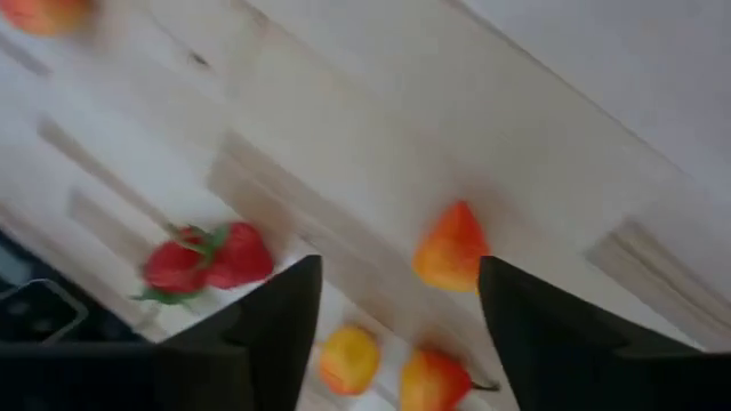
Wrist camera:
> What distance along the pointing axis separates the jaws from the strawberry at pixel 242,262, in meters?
0.058 meters.
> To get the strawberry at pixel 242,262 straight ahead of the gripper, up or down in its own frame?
Down.
